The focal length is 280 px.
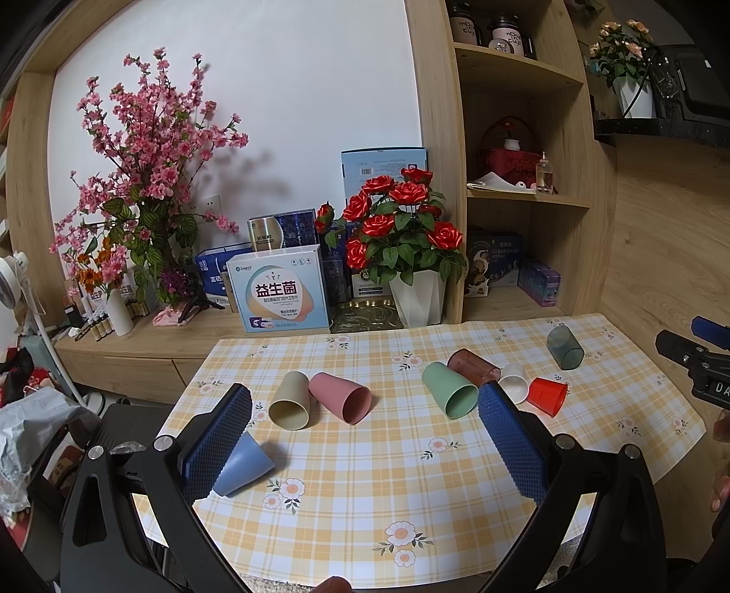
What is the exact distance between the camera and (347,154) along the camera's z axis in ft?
2.616

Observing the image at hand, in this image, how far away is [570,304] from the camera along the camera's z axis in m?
0.731

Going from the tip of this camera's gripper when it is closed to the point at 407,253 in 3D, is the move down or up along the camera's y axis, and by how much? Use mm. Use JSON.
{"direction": "up", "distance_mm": 136}

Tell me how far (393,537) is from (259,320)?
2.295 ft

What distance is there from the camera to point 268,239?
2.701ft

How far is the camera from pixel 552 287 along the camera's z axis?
2.572ft

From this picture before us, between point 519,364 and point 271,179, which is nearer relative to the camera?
point 519,364

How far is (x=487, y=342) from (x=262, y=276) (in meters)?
0.627

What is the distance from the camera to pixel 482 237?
2.727 ft

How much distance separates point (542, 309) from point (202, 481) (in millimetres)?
986

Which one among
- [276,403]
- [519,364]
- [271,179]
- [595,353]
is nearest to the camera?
[276,403]

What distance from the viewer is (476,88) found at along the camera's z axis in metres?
0.699

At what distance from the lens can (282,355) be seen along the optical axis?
67.0 cm

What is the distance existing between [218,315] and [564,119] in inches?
54.37

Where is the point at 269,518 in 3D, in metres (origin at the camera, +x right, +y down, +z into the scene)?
(-0.132, 0.306, 0.295)

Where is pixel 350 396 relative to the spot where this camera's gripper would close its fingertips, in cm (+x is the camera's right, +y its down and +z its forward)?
(-2.2, 13.7, 36.6)

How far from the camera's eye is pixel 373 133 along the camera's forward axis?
0.834m

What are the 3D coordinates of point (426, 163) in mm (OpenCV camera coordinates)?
(203, -444, 803)

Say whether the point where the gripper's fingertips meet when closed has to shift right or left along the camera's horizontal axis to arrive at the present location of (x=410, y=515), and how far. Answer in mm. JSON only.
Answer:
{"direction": "right", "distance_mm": 65}

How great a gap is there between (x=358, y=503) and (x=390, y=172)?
0.863 m

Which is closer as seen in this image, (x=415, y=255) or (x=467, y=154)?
(x=415, y=255)

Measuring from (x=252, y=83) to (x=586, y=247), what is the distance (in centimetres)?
124.4

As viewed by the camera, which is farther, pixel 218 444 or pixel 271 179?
pixel 271 179

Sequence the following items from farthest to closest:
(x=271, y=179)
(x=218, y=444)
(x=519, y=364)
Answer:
1. (x=271, y=179)
2. (x=519, y=364)
3. (x=218, y=444)

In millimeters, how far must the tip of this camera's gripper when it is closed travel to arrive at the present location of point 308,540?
319

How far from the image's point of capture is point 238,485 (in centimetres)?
32.1

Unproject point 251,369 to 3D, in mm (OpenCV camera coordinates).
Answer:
(-266, 159, 623)
